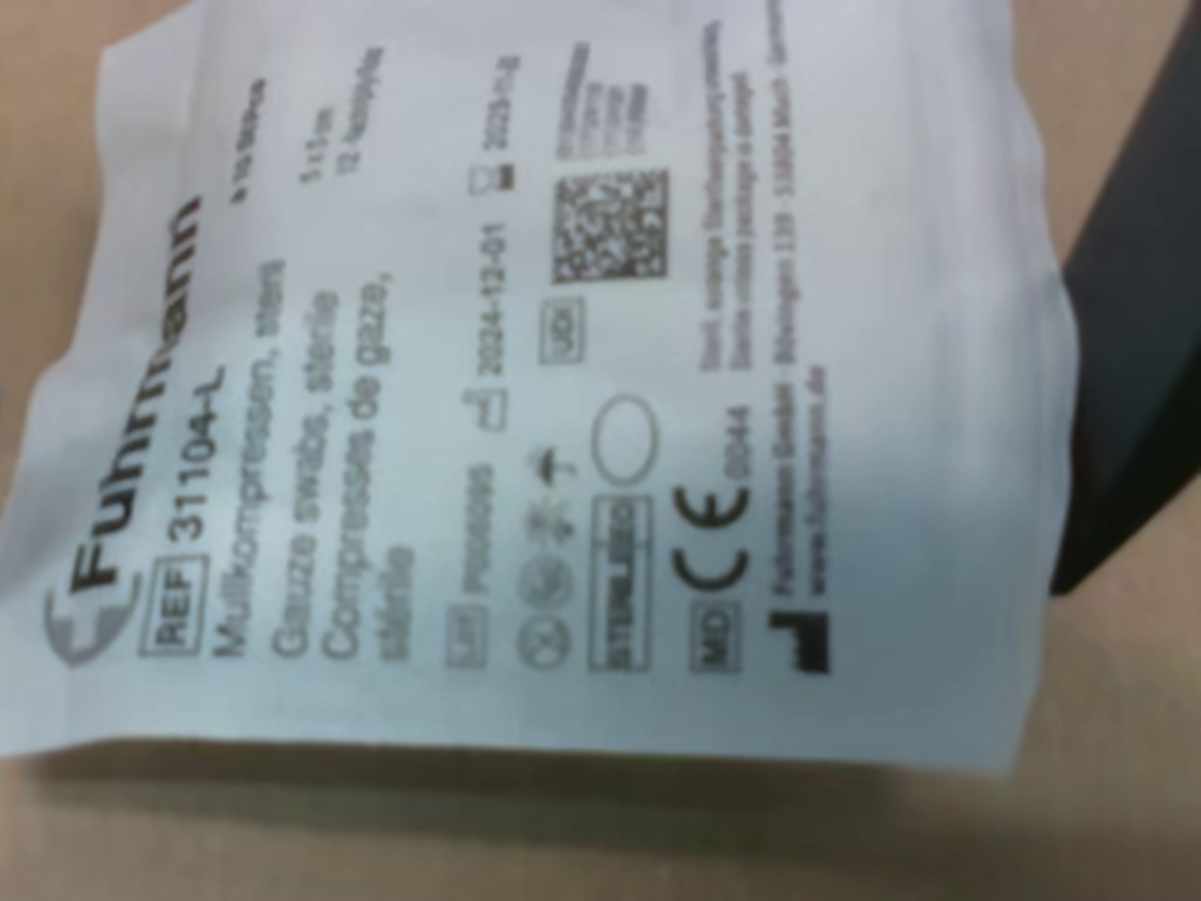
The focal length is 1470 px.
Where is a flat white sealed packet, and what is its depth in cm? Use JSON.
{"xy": [534, 382], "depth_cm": 10.7}
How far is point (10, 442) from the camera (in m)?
0.145
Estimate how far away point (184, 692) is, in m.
0.110
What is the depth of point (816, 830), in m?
0.127
